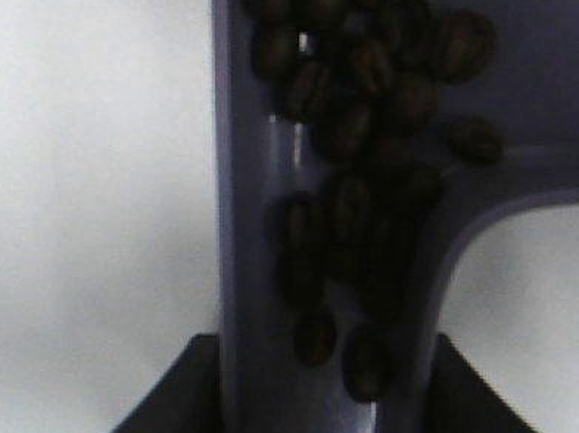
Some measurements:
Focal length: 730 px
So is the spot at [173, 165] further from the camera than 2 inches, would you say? yes
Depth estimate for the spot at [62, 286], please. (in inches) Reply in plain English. 5.1 inches.
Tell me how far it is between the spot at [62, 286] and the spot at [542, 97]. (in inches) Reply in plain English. Somewhere around 3.6 inches.
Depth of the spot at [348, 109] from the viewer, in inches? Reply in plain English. Roughly 4.7 inches from the viewpoint.
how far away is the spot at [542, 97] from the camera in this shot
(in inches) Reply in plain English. Maybe 4.9 inches.
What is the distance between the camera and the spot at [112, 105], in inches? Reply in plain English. The depth is 4.7 inches.
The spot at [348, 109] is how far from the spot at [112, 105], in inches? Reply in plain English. Best guess: 1.5 inches.
